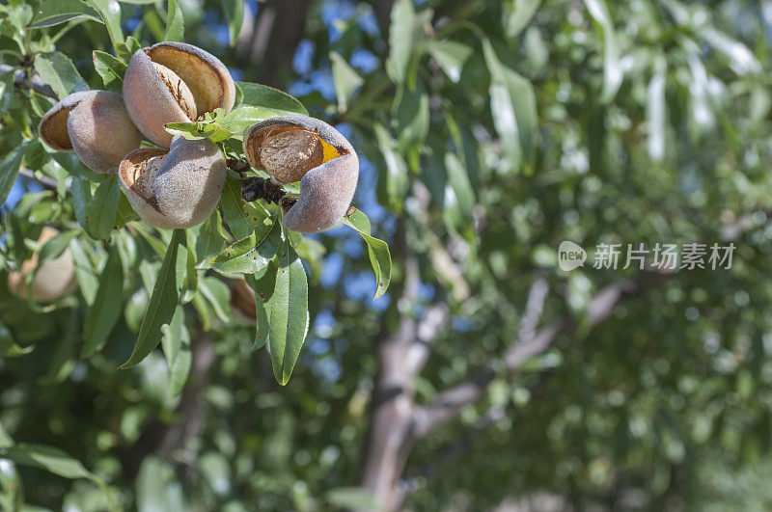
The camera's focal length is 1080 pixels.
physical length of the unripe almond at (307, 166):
4.0 centimetres
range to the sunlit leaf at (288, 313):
36.7 centimetres
